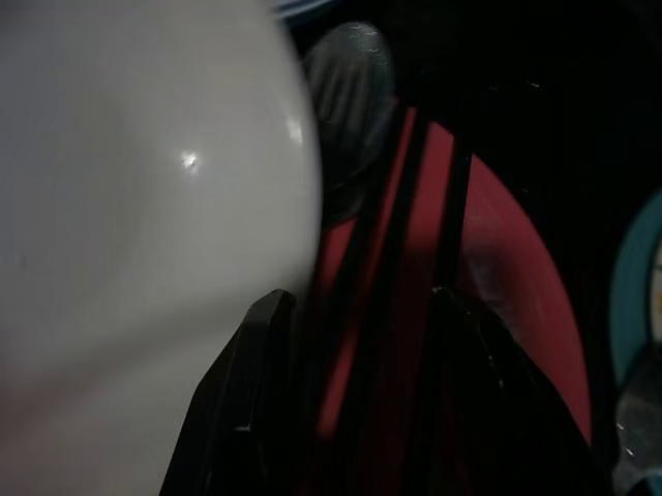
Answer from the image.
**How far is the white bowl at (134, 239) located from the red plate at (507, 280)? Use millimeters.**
around 115 millimeters

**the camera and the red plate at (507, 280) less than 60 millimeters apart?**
nope

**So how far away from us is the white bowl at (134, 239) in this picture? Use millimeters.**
around 127 millimeters

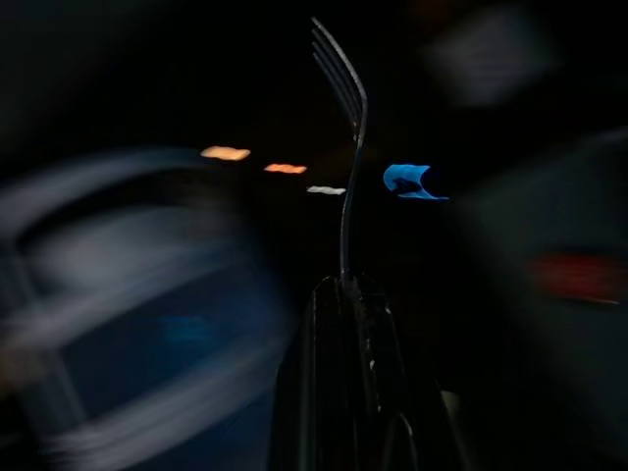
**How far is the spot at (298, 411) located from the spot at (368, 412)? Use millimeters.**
around 12 millimeters

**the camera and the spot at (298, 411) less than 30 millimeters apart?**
nope

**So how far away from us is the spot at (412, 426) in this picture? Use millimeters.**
around 63 millimeters

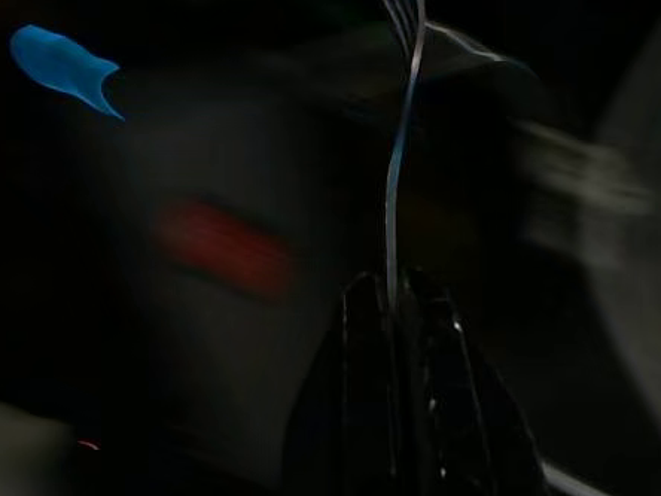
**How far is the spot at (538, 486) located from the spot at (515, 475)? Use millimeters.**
around 3 millimeters

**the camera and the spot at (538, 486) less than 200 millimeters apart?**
yep

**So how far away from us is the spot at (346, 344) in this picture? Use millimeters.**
around 91 millimeters

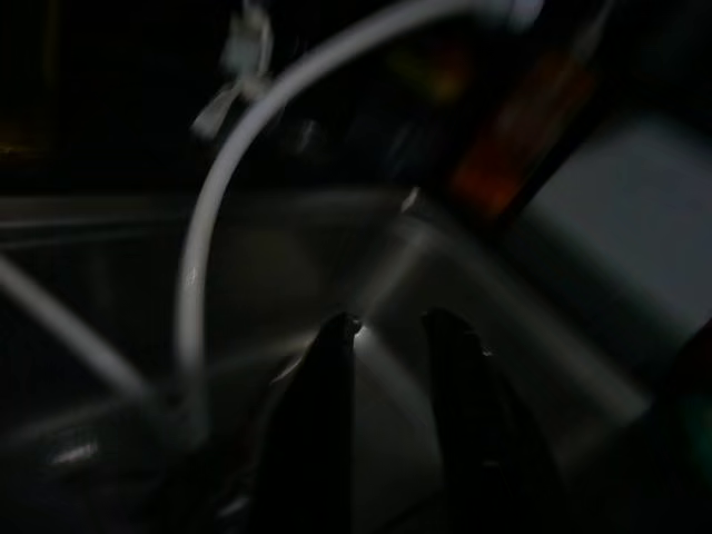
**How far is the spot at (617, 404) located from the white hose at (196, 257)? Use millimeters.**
around 420 millimeters

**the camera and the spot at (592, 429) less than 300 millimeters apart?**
nope

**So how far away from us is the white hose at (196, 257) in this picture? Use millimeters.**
around 276 millimeters

